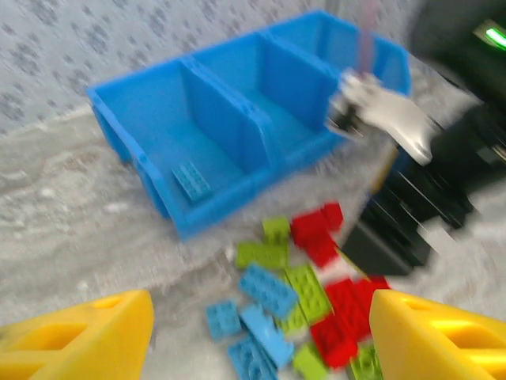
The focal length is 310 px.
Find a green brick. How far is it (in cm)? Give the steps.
Pixel: (271, 256)
Endpoints: (236, 254), (288, 256)
Apparent span = sqrt((288 - 236)**2 + (256 - 254)**2) = 52 px
Real span ~ 6.3 cm
Depth = focal length * real span / apparent span = 310 * 6.3 / 52 = 37.6 cm
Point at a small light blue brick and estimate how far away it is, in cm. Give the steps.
Pixel: (280, 350)
Endpoints: (247, 306), (289, 361)
Apparent span = sqrt((289 - 247)**2 + (361 - 306)**2) = 69 px
Real span ~ 6.5 cm
Depth = focal length * real span / apparent span = 310 * 6.5 / 69 = 29.2 cm
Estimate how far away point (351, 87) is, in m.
0.223
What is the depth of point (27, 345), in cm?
6.2
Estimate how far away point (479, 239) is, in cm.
41.0
